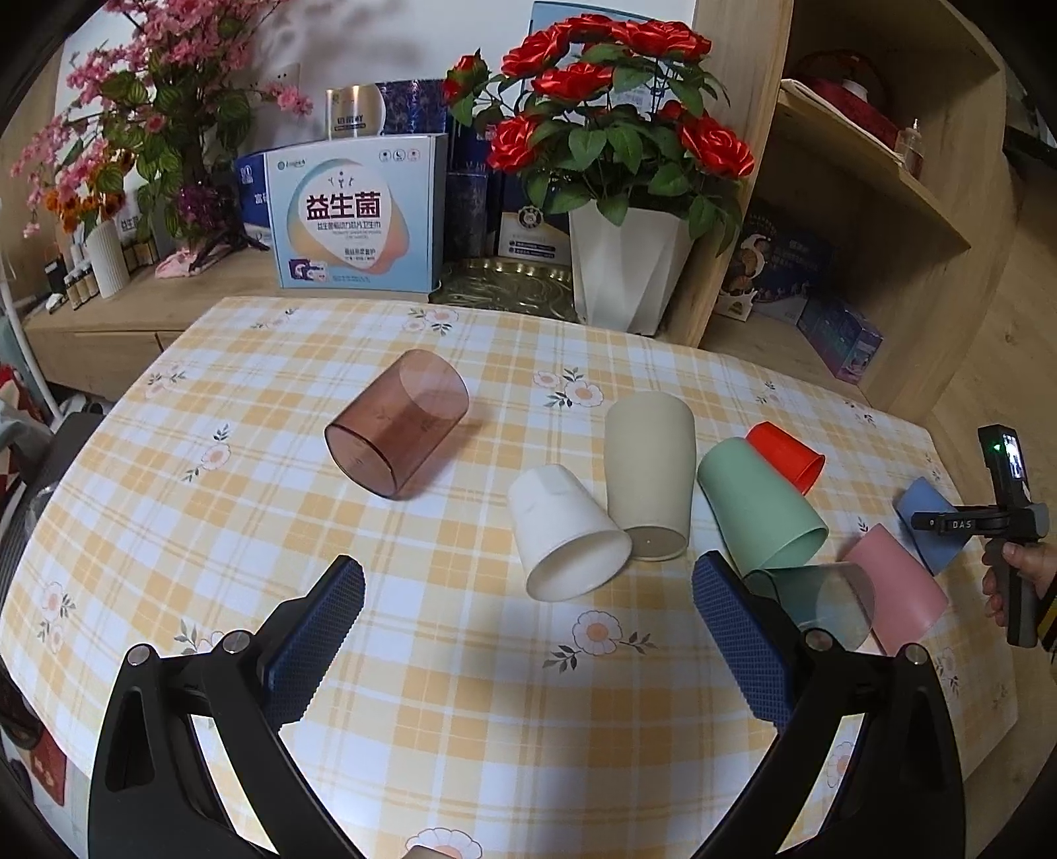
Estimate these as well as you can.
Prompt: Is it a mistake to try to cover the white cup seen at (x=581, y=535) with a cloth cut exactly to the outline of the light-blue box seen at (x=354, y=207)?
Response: No.

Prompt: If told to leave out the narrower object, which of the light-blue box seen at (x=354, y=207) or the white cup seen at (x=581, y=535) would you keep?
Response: The light-blue box.

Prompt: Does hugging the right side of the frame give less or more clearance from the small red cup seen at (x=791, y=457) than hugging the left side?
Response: Less.

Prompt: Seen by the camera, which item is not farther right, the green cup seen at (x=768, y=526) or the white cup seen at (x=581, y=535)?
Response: The white cup.

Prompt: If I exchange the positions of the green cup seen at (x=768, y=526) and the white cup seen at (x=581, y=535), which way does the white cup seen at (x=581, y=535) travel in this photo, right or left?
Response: Right.

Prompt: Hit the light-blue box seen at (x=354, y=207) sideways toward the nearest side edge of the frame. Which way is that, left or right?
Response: Left.

